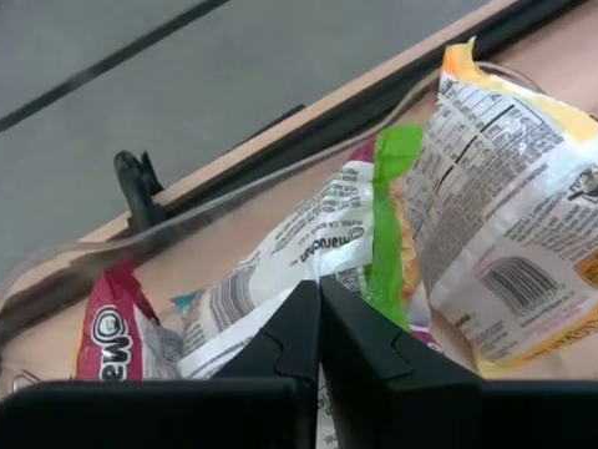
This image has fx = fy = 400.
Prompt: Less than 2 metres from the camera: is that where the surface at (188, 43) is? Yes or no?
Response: Yes

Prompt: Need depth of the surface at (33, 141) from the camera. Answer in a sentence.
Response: I'd say 1.5 metres.

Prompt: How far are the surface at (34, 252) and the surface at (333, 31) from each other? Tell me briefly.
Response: Close to 1.3 metres.

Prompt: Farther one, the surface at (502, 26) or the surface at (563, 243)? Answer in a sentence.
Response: The surface at (502, 26) is the more distant one.

